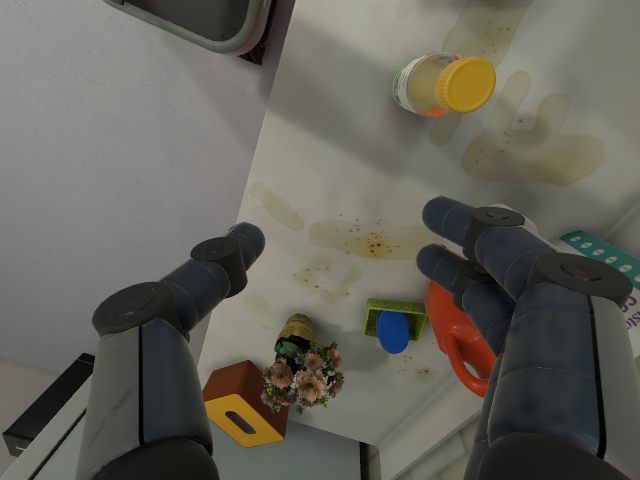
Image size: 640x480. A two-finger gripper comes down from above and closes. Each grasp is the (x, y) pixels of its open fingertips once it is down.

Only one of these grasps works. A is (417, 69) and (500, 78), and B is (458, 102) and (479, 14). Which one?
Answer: A

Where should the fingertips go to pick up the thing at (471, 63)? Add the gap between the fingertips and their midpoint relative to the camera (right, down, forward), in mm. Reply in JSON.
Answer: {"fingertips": [[446, 124], [464, 43]], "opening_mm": 59, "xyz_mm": [112, -127, 230]}

